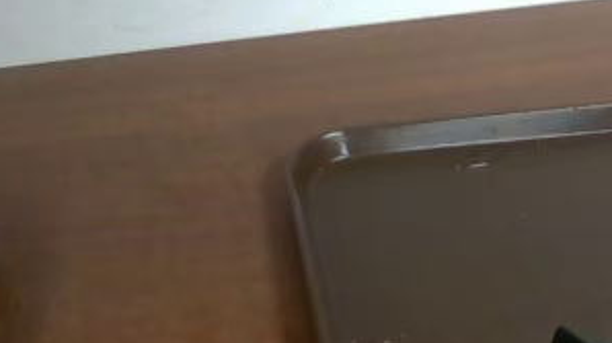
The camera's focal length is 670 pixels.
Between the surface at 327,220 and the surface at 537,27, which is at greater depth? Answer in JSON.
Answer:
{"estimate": "surface at 537,27"}
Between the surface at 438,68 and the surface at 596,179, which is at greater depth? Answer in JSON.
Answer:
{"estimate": "surface at 438,68"}
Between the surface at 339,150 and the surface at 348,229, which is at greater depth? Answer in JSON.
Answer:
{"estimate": "surface at 339,150"}
